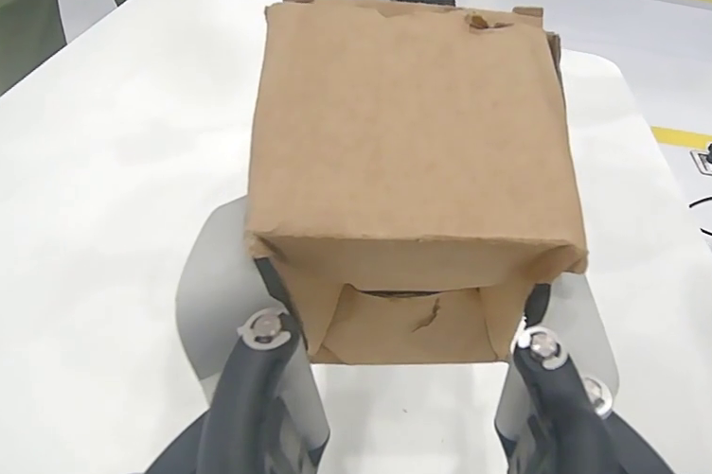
length of the brown carton near 415,200 = 4 inches
